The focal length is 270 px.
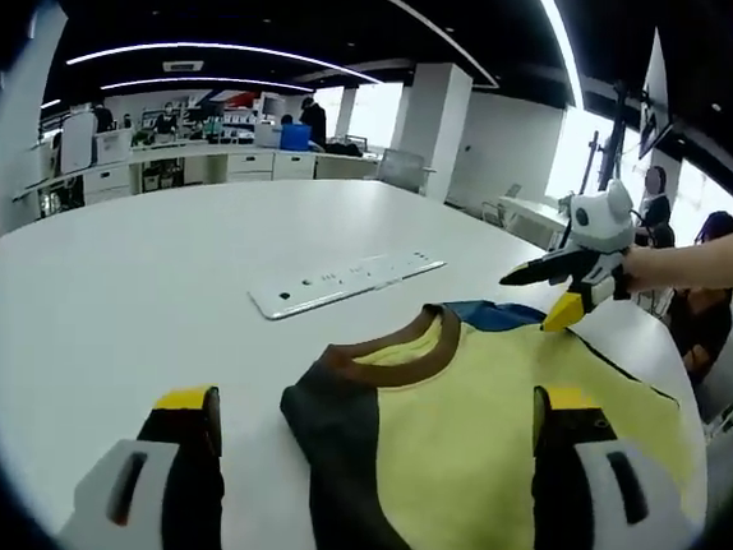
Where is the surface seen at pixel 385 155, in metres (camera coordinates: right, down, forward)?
(0.194, -1.297, 2.705)

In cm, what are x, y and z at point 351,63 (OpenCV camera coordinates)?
(-33.1, -429.6, 421.0)

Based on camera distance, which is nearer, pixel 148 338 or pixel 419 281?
pixel 148 338

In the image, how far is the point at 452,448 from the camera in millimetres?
138

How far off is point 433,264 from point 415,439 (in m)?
0.291

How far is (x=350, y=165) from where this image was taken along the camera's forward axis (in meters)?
2.641

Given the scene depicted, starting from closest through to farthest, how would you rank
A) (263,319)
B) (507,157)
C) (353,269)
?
(263,319) < (353,269) < (507,157)

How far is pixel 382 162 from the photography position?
8.942 feet

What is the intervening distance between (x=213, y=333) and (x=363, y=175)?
2839 millimetres

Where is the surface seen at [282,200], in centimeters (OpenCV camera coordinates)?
(-19.0, -16.8, 57.5)

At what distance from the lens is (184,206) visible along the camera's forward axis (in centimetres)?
45.3

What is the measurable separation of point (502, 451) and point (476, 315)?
6.33 inches

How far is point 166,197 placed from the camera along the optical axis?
49.3cm

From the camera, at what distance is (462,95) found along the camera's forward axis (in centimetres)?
355.1

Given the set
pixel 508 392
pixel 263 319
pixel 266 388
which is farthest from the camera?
pixel 263 319

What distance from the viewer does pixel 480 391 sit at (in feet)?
0.607

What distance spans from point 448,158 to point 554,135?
2024mm

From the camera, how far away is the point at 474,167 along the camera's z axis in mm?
4426

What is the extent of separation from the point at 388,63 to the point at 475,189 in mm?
2940

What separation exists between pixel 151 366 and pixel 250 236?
0.263 m

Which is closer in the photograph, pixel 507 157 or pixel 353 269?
pixel 353 269

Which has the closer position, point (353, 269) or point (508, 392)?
point (508, 392)

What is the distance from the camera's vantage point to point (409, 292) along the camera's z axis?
1.044 ft
